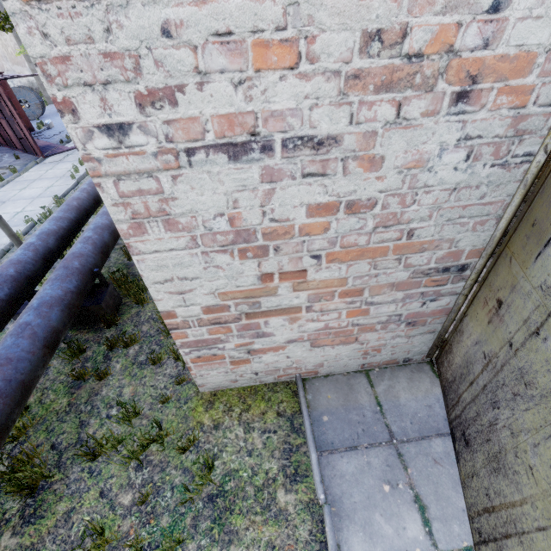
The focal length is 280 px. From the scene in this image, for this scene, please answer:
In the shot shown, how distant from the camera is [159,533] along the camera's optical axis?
293cm

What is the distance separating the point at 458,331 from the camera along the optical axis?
347 centimetres

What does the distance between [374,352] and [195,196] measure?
125 inches

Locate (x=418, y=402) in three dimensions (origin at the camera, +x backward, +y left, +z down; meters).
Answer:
(-3.78, -1.97, 1.74)

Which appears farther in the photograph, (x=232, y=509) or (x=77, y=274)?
(x=77, y=274)

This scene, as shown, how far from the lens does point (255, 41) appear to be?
156 cm

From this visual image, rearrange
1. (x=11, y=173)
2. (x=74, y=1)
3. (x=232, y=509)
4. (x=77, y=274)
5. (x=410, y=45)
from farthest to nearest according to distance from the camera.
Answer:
(x=11, y=173) → (x=77, y=274) → (x=232, y=509) → (x=410, y=45) → (x=74, y=1)

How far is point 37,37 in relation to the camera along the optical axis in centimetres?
145

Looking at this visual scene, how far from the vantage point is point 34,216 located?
28.5 feet

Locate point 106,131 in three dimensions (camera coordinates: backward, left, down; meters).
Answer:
(-1.77, 1.08, -0.92)

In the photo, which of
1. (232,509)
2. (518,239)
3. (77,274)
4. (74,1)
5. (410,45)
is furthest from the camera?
(77,274)

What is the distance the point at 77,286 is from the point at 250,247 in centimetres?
343

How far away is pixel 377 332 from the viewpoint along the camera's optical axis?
11.8 ft

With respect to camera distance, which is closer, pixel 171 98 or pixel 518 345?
pixel 171 98

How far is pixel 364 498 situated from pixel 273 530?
1041 mm

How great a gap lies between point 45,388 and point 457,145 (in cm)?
605

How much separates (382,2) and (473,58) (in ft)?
2.31

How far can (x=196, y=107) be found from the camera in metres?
1.74

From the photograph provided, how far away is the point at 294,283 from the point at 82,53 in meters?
2.24

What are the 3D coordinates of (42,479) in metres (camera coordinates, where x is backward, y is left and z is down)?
(-3.36, 2.84, 2.49)

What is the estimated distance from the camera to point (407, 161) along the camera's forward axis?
6.97 ft

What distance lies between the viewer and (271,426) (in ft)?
12.0

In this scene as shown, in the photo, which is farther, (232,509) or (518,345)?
(232,509)
